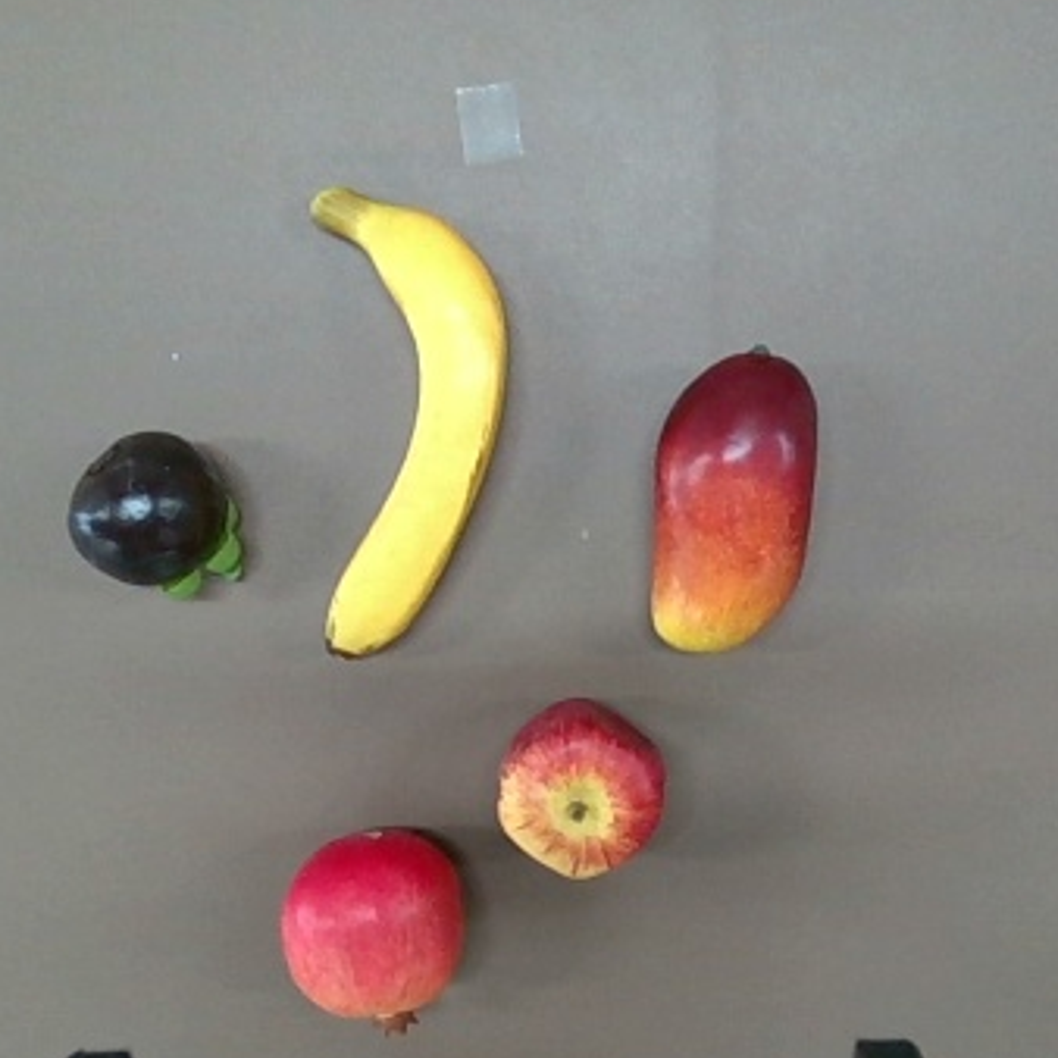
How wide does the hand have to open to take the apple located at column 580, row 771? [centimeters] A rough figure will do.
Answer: 7 cm wide.
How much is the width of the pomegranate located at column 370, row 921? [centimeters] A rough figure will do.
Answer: 7 cm, roughly.
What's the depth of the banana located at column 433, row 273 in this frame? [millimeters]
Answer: 478 mm or so.
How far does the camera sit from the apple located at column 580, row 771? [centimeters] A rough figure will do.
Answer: Maybe 48 cm.
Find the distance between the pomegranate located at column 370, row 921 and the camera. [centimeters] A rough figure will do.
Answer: It's roughly 49 cm from the lens.
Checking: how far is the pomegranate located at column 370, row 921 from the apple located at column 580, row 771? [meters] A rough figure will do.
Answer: Estimated: 0.11 m.
